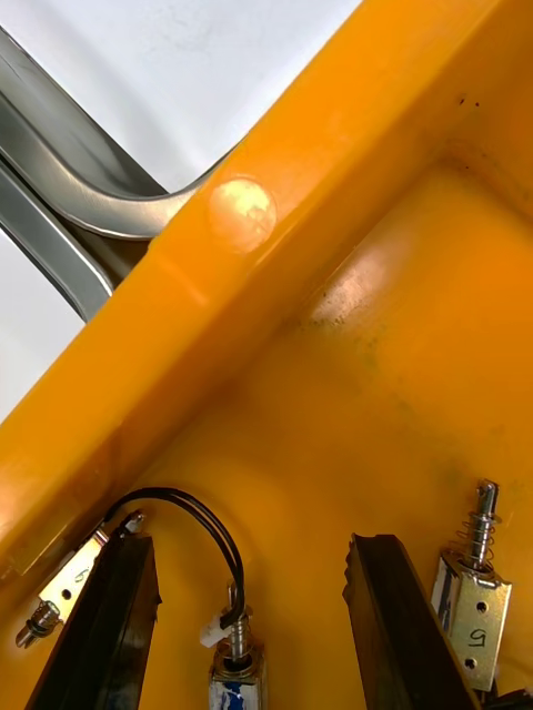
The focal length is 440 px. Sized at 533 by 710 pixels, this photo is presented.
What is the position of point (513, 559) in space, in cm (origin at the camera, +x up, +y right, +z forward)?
(-6.3, 7.6, 12.7)

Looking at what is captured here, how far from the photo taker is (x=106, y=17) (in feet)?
0.457

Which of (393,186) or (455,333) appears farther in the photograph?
(455,333)

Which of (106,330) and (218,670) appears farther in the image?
(218,670)

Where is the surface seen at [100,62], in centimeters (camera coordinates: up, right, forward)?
(9.1, -5.0, 14.0)

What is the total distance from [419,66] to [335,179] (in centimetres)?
2.1

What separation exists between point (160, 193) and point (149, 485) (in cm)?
9.1

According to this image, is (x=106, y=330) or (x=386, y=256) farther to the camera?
(x=386, y=256)

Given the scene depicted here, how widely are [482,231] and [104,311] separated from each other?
111mm

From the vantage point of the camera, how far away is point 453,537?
12.9 cm

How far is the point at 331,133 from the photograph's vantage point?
6.8 cm

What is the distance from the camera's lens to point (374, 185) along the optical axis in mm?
89

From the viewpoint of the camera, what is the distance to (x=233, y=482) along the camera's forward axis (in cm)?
13.7

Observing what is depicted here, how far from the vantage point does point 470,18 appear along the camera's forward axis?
6.4 centimetres

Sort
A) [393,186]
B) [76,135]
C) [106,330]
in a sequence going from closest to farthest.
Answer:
[106,330], [393,186], [76,135]

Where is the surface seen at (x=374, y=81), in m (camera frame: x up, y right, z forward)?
(0.041, 0.018, 0.067)

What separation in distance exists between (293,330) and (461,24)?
8.4 cm

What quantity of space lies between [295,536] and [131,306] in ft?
0.316

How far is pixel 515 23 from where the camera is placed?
2.92 inches

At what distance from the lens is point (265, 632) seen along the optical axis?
0.445ft

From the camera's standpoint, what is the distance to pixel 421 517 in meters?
0.130

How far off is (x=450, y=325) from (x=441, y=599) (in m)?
0.079

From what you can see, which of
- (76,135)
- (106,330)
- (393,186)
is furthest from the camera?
(76,135)
